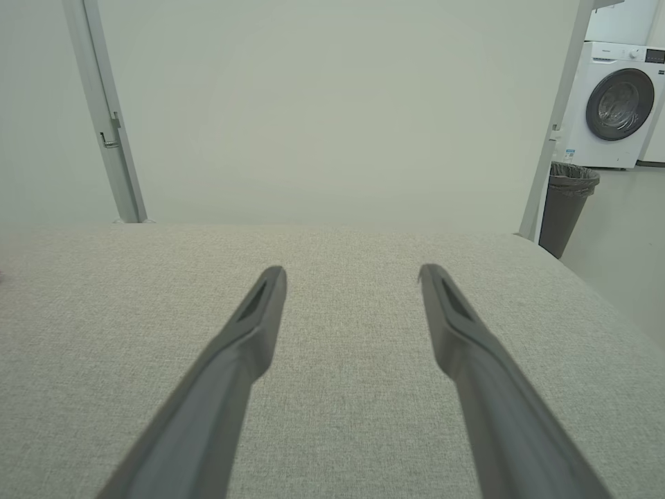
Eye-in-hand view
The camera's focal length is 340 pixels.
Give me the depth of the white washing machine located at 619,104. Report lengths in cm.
233.7 cm
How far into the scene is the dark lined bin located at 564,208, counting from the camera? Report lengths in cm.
109.1 cm
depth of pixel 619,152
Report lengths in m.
2.485 m
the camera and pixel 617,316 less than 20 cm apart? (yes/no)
No
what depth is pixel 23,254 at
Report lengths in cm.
41.4 cm
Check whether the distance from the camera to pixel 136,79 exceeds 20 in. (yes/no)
Yes
